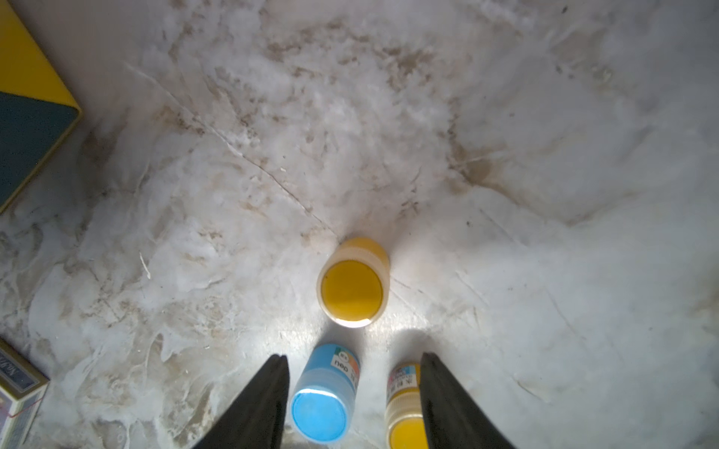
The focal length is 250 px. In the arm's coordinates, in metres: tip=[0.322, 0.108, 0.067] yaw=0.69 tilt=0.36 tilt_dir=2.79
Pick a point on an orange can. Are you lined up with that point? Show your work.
Orange can: at (352, 283)
Spot straight below the gripper: (364, 332)
Error right in the picture ≈ -0.005 m
Error up in the picture ≈ 0.022 m
Picture right, in the arm's axes = (cos(yaw), sin(yaw)) = (cos(0.69), sin(0.69)) = (0.771, 0.637)
Picture up, in the arm's axes = (-sin(yaw), cos(yaw)) = (-0.637, 0.771)
Move = error right × picture right + error up × picture up = -0.005 × (0.771, 0.637) + 0.022 × (-0.637, 0.771) = (-0.018, 0.014) m
New position = tip + move = (0.322, 0.108) + (-0.018, 0.014) = (0.304, 0.122) m
Length of the move = √((-0.018)² + 0.014²) = 0.023 m
Lined up (within 0.02 m)? 0.023 ≥ 0.02, so no
